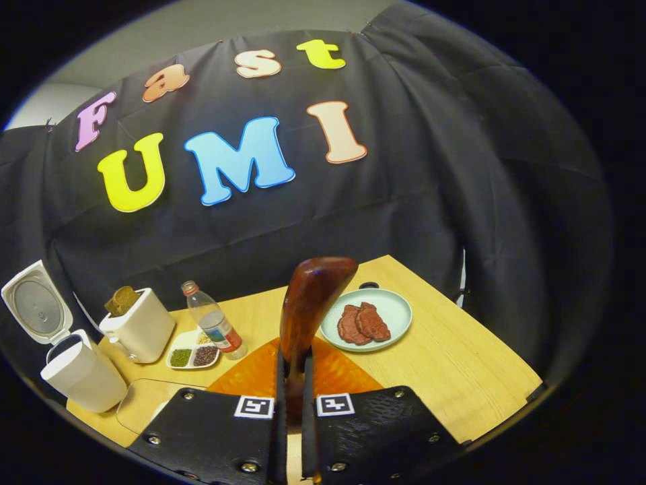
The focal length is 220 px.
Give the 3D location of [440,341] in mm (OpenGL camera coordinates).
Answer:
(241, -214, -341)

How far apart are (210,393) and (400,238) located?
0.858 meters

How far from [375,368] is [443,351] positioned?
136mm

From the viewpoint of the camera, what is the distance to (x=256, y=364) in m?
0.095

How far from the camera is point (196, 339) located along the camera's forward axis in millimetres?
455

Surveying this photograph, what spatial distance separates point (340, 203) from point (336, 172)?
0.432ft

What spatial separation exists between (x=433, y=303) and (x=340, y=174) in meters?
0.577

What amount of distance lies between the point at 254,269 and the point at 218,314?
0.430 metres

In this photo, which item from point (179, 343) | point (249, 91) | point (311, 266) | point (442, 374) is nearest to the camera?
point (311, 266)

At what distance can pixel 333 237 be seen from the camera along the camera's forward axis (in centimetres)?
81.8

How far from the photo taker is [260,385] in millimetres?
75

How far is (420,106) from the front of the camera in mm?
623

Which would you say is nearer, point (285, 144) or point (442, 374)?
point (442, 374)

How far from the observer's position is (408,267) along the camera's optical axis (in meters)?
0.838

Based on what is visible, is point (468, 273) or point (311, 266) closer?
point (311, 266)

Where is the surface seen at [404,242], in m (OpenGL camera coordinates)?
(0.331, 0.000, -0.829)

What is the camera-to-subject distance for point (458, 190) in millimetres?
622

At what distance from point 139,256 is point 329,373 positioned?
37.74 inches

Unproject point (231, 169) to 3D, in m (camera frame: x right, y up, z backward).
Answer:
(-0.323, 0.304, -0.690)

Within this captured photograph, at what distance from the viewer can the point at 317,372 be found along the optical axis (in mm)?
91

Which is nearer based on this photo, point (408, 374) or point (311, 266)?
point (311, 266)

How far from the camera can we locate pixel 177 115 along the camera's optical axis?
1.838ft

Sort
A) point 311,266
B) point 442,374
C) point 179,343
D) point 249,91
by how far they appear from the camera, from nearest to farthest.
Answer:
point 311,266 → point 442,374 → point 179,343 → point 249,91
